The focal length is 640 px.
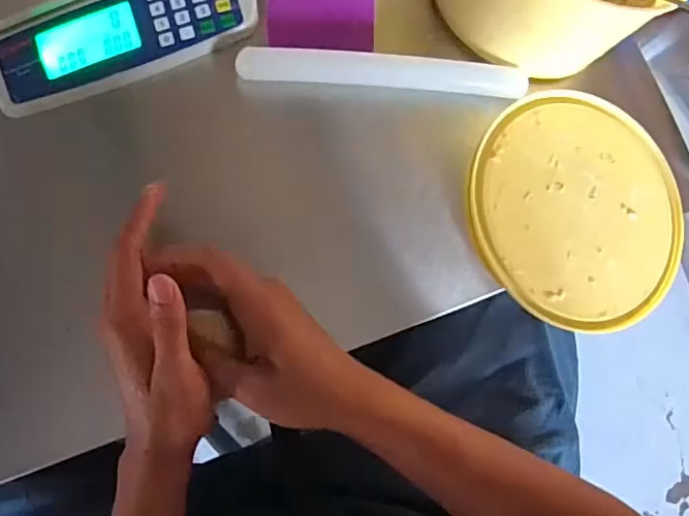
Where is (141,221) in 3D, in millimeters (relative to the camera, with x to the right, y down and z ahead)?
(-115, -22, 348)

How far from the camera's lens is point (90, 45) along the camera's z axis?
443 millimetres

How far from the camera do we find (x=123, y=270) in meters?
0.340

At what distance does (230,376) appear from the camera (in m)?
0.347

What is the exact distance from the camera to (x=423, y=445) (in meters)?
0.362

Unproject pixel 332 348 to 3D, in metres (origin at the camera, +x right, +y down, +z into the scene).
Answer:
(-0.007, 0.052, 0.364)

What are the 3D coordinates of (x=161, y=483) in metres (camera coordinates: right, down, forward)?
(-0.108, 0.131, 0.345)

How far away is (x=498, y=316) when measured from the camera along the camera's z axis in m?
0.517

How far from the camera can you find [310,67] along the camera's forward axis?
46.7 centimetres

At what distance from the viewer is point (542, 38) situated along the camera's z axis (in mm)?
439

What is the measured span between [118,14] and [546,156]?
35.3 centimetres

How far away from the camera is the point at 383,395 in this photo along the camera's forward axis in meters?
0.360

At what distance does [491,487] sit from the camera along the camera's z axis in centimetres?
36.4
